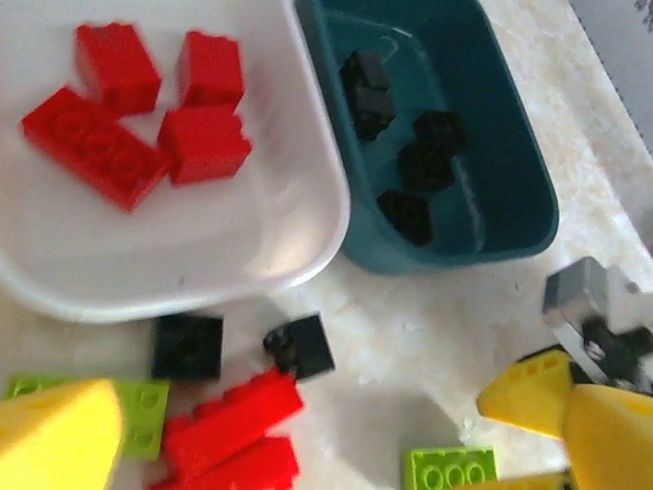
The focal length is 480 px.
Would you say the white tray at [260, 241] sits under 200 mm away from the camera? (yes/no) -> no
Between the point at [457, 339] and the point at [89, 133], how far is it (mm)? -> approximately 261 mm
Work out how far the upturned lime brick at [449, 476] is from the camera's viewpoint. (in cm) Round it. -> approximately 28 cm
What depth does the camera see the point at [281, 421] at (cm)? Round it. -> approximately 23 cm
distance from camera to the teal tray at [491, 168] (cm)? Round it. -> approximately 37 cm
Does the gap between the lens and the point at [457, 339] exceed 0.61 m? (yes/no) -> no
